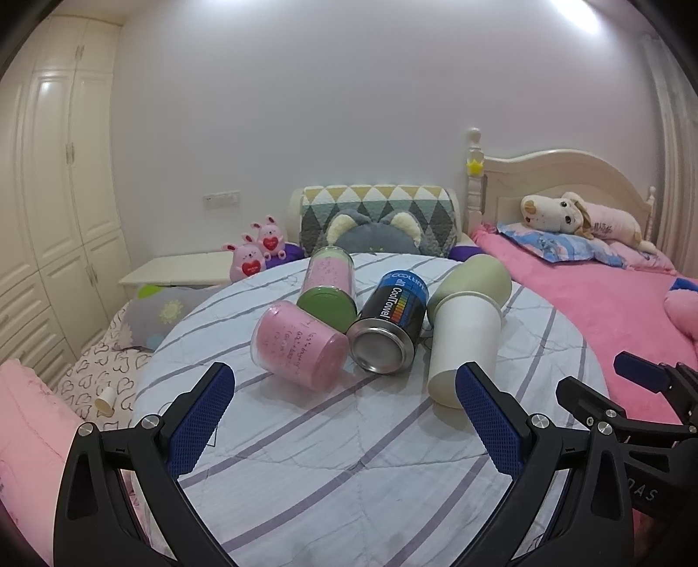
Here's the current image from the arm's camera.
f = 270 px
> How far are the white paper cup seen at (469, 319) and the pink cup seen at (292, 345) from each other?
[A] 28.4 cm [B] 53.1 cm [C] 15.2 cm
[C]
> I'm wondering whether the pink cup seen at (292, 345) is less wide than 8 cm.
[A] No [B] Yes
[B]
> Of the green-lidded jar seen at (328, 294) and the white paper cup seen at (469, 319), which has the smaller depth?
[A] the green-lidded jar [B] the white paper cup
[B]
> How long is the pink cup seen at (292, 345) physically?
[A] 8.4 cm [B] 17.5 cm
[A]
